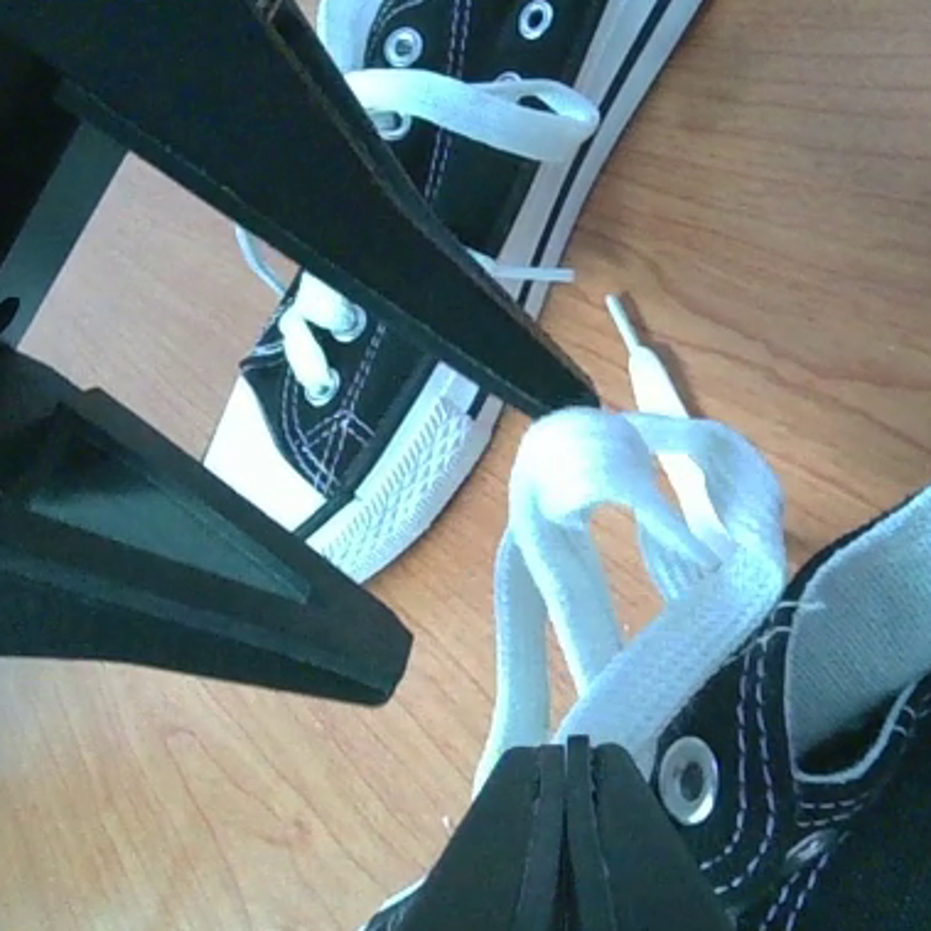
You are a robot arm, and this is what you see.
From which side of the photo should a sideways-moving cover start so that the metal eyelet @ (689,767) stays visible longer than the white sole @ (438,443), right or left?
Left.
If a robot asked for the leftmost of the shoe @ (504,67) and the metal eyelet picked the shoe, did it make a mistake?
No.
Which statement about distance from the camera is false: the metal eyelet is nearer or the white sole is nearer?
The white sole is nearer.
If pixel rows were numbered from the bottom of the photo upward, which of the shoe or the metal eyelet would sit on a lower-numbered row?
The metal eyelet.
